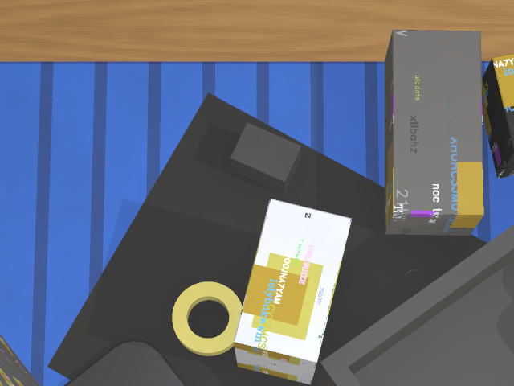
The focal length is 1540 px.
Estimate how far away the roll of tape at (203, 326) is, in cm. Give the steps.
Real span ≈ 5.5 cm
Edge pixels: (197, 354), (213, 282)
Span in pixels = √((213 - 197)² + (354 - 282)²) = 74 px
Distance = focal length · real span / span in pixels = 1540 · 5.5 / 74 = 114.5 cm
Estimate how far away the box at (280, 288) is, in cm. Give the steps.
Real span ≈ 5.6 cm
Edge pixels: (249, 281), (331, 301)
Span in pixels = √((331 - 249)² + (301 - 281)²) = 84 px
Distance = focal length · real span / span in pixels = 1540 · 5.6 / 84 = 102.7 cm
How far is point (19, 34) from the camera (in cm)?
213.1
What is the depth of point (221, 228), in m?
1.196
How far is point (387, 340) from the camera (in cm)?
107.4
